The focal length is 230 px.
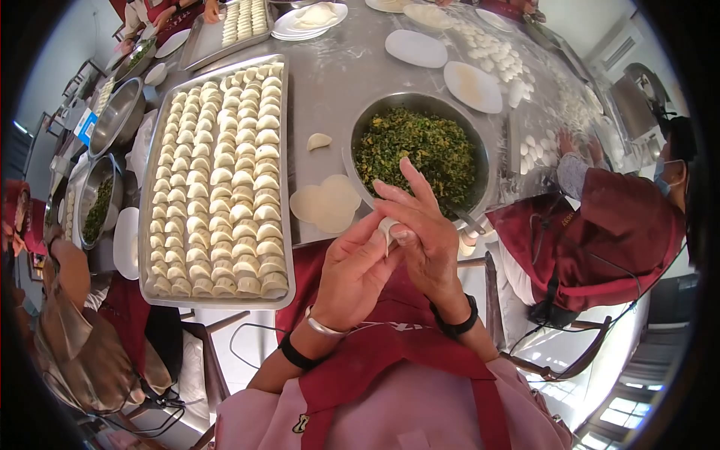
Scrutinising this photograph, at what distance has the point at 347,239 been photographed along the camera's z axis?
0.249m

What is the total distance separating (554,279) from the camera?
39.7 cm

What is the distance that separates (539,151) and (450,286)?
1.917 feet

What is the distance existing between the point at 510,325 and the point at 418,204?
1.990ft

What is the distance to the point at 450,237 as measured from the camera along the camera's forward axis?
8.53 inches

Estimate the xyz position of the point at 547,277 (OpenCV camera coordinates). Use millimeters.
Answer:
(499, 159, 422)

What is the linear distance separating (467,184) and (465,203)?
4.3cm

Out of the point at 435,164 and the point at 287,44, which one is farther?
the point at 287,44

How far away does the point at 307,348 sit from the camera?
0.770 ft

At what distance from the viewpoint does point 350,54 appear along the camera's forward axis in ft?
1.723

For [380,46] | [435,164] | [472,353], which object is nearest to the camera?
[472,353]

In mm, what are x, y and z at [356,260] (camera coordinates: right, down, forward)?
(2, 44, 222)

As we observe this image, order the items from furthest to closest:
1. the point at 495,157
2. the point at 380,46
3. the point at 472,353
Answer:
the point at 380,46 → the point at 495,157 → the point at 472,353

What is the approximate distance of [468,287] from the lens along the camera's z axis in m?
1.094

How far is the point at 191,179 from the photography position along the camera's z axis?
410 mm

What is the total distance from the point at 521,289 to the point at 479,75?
2.065 feet

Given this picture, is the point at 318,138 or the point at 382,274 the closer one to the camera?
the point at 382,274

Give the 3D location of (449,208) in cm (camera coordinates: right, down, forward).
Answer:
(17.6, -1.4, 39.7)

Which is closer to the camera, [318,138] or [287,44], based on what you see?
[318,138]

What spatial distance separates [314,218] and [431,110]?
0.333 m

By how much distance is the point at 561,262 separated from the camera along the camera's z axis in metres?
0.366

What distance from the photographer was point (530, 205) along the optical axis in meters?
0.571

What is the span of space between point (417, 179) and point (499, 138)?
44.0 centimetres
